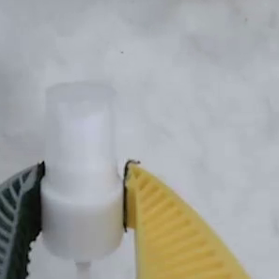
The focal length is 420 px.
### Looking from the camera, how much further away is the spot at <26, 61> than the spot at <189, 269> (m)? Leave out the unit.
0.098

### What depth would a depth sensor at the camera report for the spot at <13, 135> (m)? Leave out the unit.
0.198

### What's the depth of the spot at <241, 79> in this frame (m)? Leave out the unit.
0.187

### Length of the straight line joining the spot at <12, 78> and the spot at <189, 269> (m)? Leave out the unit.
0.135

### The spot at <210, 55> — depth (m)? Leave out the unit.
0.187

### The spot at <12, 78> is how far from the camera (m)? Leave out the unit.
0.196

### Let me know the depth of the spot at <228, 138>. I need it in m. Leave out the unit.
0.186

